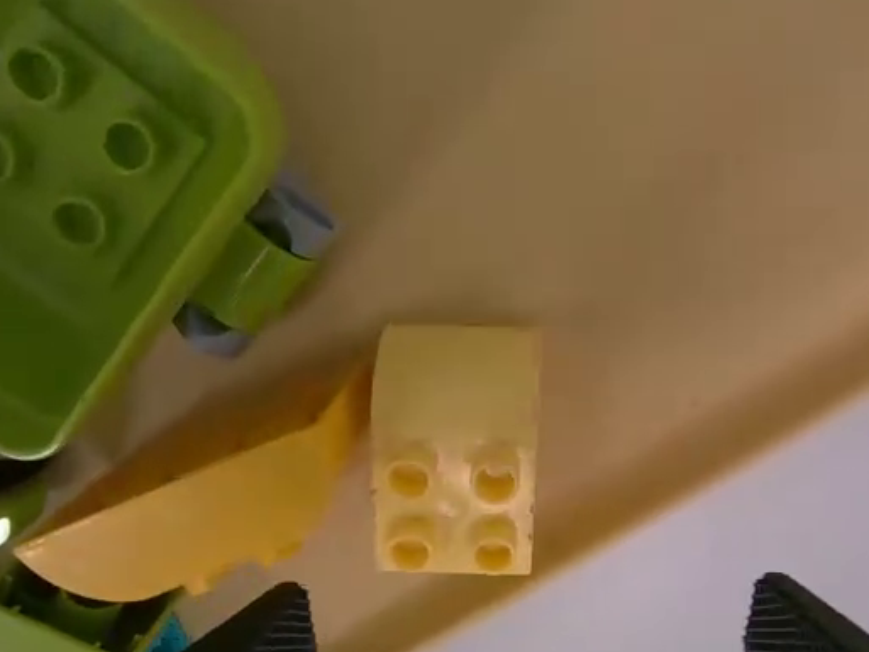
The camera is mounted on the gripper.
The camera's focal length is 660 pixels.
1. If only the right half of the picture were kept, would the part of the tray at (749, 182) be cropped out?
no
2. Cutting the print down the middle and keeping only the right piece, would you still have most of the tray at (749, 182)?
yes
